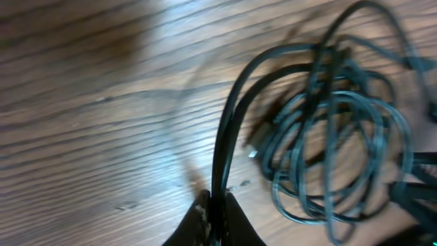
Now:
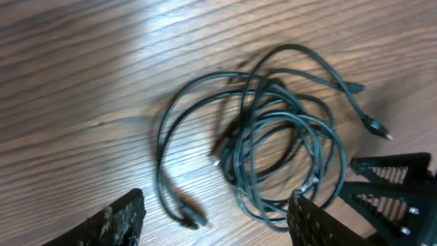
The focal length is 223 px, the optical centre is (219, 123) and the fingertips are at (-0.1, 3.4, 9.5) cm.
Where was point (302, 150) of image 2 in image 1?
[352, 139]
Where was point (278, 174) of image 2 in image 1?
[319, 168]
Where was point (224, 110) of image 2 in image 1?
[270, 86]
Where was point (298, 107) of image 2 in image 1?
[362, 86]
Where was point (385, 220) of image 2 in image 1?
out of view
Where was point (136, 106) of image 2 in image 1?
[156, 76]
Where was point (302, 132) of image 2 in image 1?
[362, 117]
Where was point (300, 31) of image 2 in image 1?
out of view
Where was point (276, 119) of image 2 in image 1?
[335, 101]
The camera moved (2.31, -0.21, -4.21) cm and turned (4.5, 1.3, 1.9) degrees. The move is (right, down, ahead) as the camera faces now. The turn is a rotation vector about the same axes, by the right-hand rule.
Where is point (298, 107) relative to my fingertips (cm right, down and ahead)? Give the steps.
Match in image 1: (362, 86)
Lens distortion: small
With the camera's turn undone = (362, 86) rotated by (-4.5, -1.3, -1.9) degrees = (353, 100)
Shift in x = 353 - 298 = 55 px
Pixels from centre = 353 - 219 = 134 px
Depth = (focal length · move right - pixels from centre · move ahead) / shift = (223 · 2.31 - 134 · (-4.21)) / 55 = (515.13 - (-564.14)) / 55 = 1079.27 / 55 = 19.6 cm
Right of the camera = (x - centre x) · depth / focal length = (298 - 219) · 19.6 / 223 = 6.9 cm
Down from the camera = (y - centre y) · depth / focal length = (107 - 123) · 19.6 / 223 = -1.4 cm
From the fingertips = (right, down, depth) - fingertips = (6.9, -1.4, 19.6) - (-0.1, 3.4, 9.5) = (7.0, -4.8, 10.1) cm
Between the fingers? no
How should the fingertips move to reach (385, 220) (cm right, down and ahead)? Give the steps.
Match in image 1: out of view, so can't triangulate
Estimated depth ≈ 20.7 cm
Right of the camera ≈ 15.7 cm
Down from the camera ≈ 9.1 cm
From the fingertips = (right, down, depth) - fingertips = (15.7, 9.1, 20.7) - (-0.1, 3.4, 9.5) = (15.8, 5.7, 11.2) cm
Between the fingers? no
